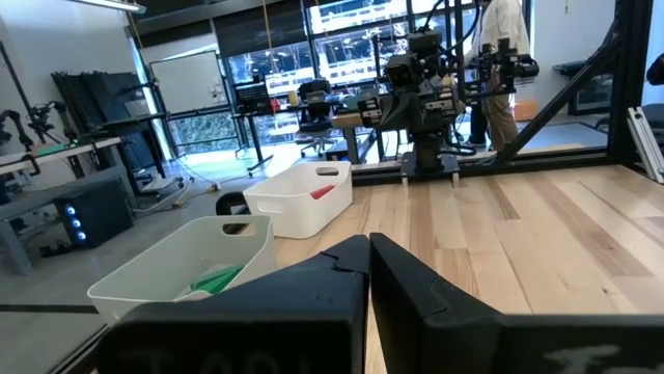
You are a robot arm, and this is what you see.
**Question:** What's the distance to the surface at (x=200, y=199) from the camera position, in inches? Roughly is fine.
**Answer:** 141 in

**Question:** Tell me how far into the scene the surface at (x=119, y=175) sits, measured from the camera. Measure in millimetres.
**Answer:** 3179 mm

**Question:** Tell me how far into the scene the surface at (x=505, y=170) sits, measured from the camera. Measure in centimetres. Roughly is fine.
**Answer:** 70 cm

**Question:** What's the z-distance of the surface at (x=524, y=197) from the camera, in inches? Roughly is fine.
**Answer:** 23 in

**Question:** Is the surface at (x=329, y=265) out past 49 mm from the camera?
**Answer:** yep

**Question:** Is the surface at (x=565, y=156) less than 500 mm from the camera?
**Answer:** nope

